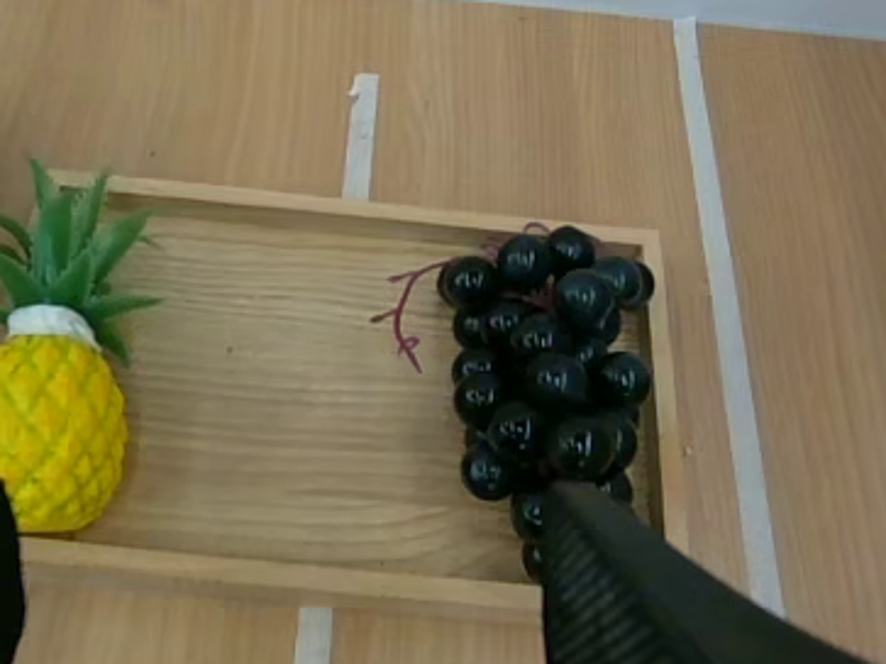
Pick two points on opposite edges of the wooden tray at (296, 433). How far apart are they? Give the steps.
Physical span: about 16.0 cm
Edge pixels: (279, 598), (319, 197)
Span in the image = sqrt((319 - 279)^2 + (598 - 197)^2) = 403 px
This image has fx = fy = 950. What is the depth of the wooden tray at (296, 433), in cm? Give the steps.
Depth = focal length * physical span / span in the image = 950 * 16.0 / 403 = 37.7 cm
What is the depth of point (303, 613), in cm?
33.7
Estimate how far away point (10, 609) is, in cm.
11.6
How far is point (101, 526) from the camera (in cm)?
33.9
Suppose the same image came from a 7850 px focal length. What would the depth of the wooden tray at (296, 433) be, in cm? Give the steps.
Depth = focal length * physical span / span in the image = 7850 * 16.0 / 403 = 311.7 cm
